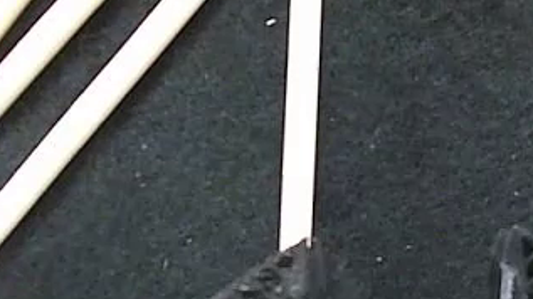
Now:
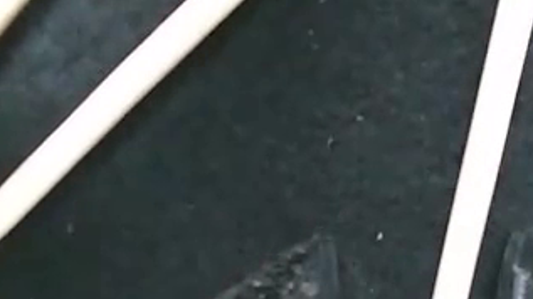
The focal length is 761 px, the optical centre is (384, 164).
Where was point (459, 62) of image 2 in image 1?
[266, 179]
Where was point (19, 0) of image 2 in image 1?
out of view
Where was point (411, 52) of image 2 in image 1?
[224, 177]
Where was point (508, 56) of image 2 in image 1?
[305, 166]
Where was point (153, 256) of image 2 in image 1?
out of view
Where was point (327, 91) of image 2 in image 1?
[157, 221]
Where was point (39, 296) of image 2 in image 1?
out of view
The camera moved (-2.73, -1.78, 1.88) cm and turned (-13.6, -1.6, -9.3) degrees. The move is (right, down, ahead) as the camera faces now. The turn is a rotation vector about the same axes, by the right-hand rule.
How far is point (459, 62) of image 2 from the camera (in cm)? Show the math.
In image 1: (266, 179)
Lens distortion: small
Without the rotation = (266, 179) rotated by (13.6, 1.6, 9.3) degrees = (299, -21)
Shift in x = 299 - 459 = -160 px
Pixels from centre = 299 - 384 = -85 px
Depth = (focal length * move right - pixels from centre * move ahead) / shift = (761 * (-2.73) - (-85) * 1.88) / (-160) = (-2077.53 - (-159.8)) / (-160) = -1917.73 / (-160) = 12.0 cm
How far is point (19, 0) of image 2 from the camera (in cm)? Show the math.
In image 1: out of view, so can't triangulate
Depth by eye: about 11.8 cm
